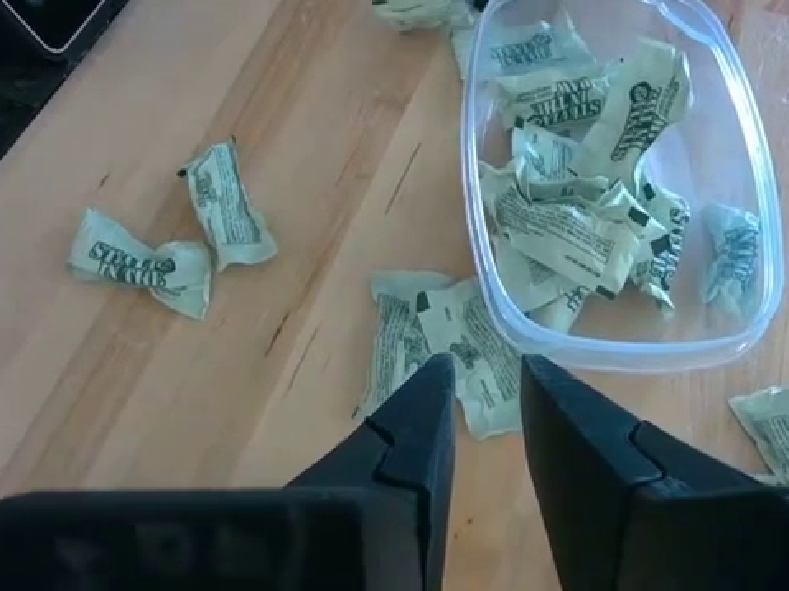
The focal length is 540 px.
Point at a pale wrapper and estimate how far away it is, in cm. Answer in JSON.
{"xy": [241, 239], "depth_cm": 19.7}
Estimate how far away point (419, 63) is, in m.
0.24
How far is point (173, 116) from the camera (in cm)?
22.4
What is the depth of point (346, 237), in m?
0.21
